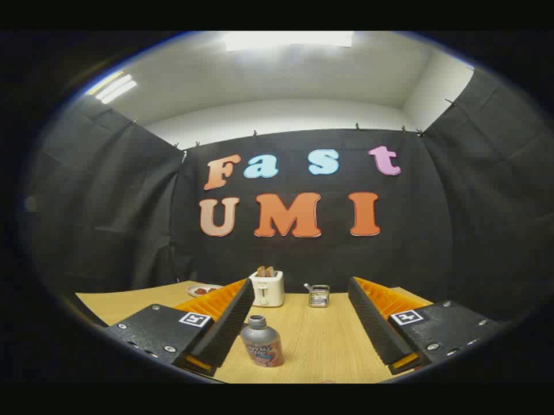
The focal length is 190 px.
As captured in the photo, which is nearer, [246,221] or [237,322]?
[237,322]

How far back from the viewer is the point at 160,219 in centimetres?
99.8

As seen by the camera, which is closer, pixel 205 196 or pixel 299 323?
pixel 299 323

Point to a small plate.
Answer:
[202, 289]

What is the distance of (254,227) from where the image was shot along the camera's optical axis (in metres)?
0.956

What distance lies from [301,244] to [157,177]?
964mm

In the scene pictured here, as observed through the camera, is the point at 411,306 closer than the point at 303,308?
Yes

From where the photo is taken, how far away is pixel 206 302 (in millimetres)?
100

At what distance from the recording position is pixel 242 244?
95.3 centimetres

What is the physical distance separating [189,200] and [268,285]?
30.37 inches

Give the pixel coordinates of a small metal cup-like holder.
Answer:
(318,295)

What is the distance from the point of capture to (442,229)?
0.694 metres

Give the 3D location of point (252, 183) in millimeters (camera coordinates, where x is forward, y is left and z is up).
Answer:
(1003, 133, 148)

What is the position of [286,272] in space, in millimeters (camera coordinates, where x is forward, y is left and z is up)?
(874, -42, -367)

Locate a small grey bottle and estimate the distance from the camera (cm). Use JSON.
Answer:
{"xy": [261, 342], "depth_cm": 23.6}

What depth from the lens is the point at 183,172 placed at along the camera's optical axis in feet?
3.699

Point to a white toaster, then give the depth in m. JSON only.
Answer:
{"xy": [266, 287], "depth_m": 0.622}

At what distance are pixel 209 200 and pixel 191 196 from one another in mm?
145

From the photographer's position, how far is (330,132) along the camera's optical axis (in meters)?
0.972

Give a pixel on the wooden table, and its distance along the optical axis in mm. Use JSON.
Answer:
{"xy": [324, 340], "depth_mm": 363}

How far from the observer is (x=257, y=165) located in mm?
1023

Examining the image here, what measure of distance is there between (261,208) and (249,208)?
6.7cm
